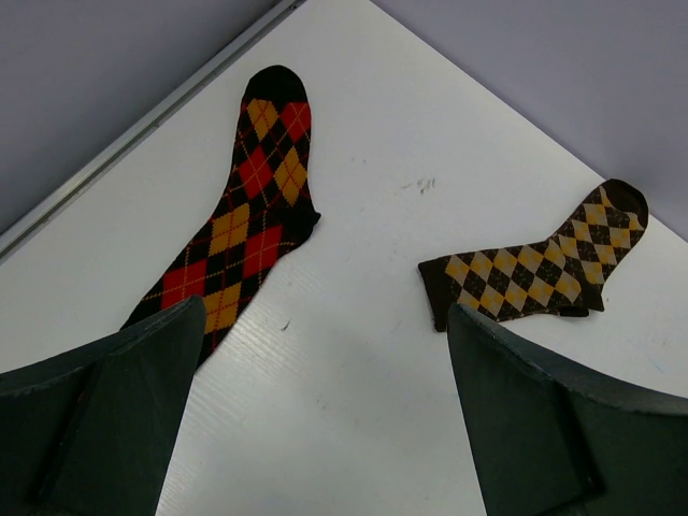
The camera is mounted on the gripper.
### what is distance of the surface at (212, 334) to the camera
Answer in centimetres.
36.3 cm

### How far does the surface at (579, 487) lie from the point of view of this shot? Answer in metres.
0.067 m

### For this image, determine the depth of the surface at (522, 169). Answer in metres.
0.498 m

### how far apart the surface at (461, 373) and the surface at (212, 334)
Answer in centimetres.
27.6 cm

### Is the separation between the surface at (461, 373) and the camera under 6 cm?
No

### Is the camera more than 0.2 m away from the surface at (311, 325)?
Yes

